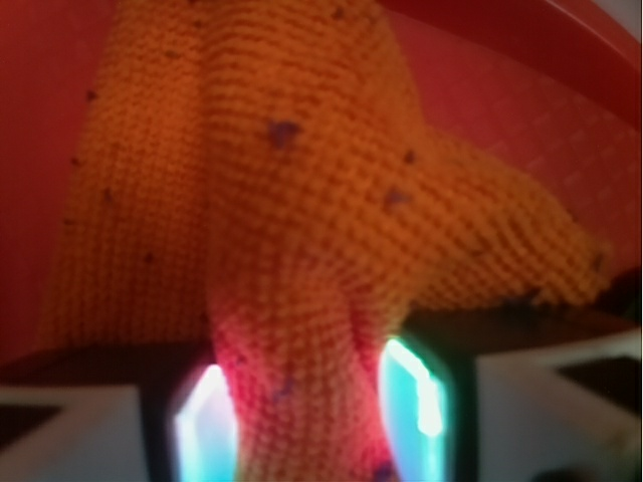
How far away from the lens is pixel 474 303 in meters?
0.065
